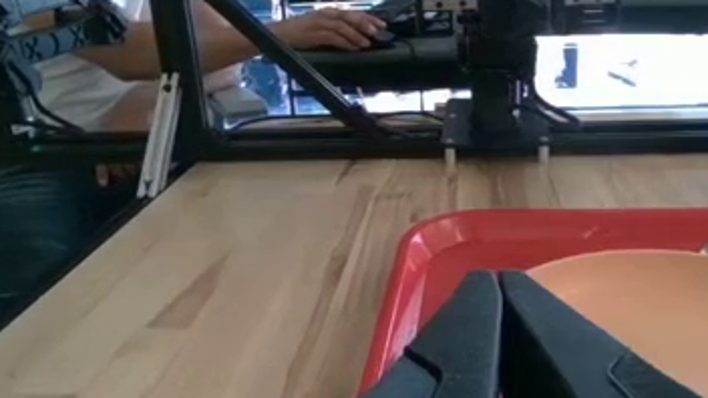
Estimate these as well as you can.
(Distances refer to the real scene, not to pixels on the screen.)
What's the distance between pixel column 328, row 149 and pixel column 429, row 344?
Roughly 28.3 inches.
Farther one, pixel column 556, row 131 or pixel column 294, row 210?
Pixel column 556, row 131.
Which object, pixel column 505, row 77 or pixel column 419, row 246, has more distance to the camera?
Pixel column 505, row 77.
